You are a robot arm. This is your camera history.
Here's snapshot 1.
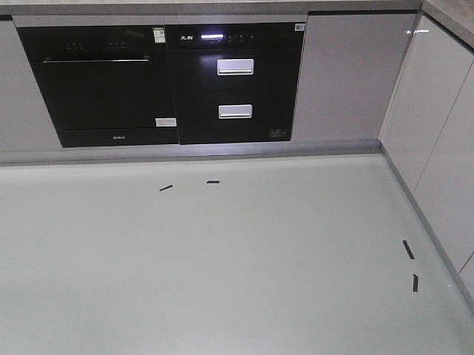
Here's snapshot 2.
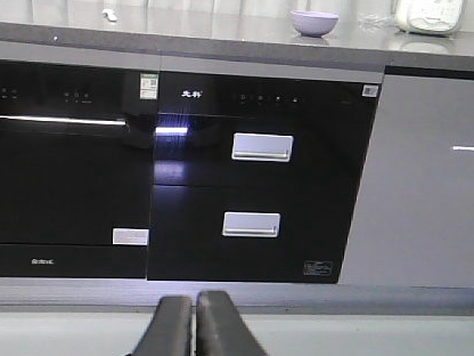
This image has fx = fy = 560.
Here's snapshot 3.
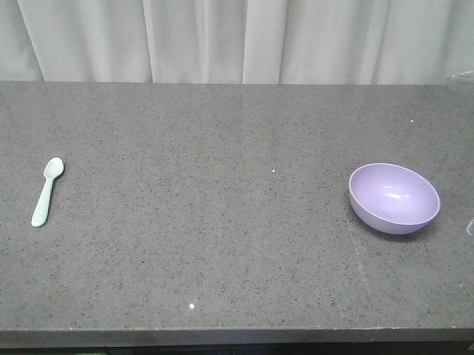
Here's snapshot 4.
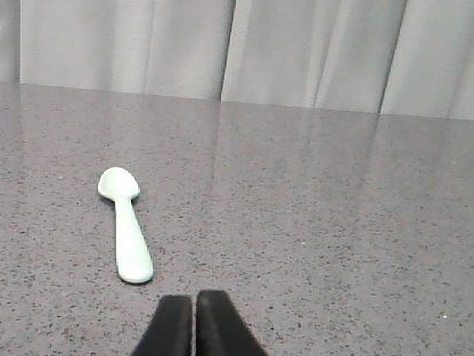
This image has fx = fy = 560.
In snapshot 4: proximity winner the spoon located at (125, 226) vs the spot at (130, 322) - The spot at (130, 322).
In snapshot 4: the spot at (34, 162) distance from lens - 0.50 m.
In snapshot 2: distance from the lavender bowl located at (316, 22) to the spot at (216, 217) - 0.60 m.
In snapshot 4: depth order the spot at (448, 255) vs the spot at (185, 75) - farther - The spot at (185, 75).
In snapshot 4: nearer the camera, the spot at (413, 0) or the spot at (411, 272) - The spot at (411, 272).
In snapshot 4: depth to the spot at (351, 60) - 0.80 m.
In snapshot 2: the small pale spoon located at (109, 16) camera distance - 1.54 m.
